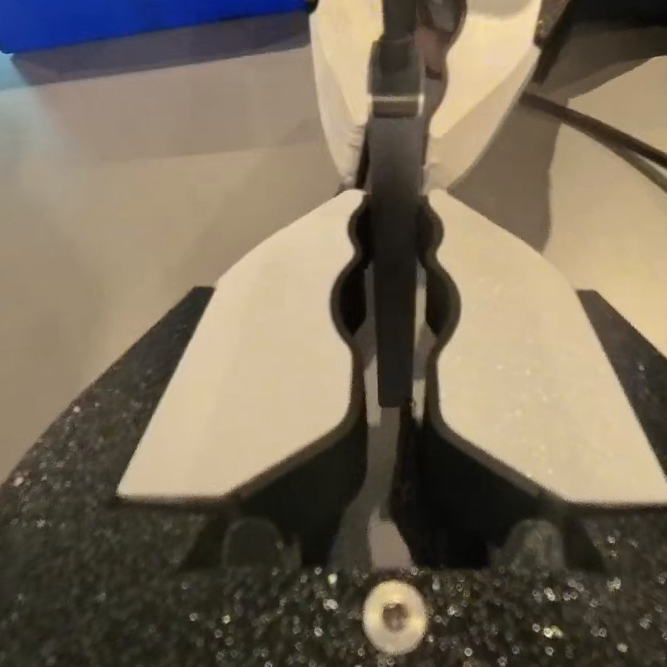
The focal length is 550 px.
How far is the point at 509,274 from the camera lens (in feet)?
0.314

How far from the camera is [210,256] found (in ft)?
0.880

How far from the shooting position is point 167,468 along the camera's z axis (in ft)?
0.239

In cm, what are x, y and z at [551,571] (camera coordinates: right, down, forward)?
(2.3, 2.4, 6.0)

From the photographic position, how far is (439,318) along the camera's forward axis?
0.102 meters

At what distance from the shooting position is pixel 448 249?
0.103m

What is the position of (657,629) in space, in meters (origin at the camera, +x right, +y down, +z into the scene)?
(0.029, 0.026, 0.052)

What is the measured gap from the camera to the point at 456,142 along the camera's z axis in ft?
0.480

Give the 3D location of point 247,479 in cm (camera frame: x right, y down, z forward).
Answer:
(-1.0, 1.6, 7.1)

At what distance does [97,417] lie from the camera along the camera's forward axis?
0.079 metres

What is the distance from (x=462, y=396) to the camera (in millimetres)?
77

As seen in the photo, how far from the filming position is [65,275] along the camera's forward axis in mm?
290
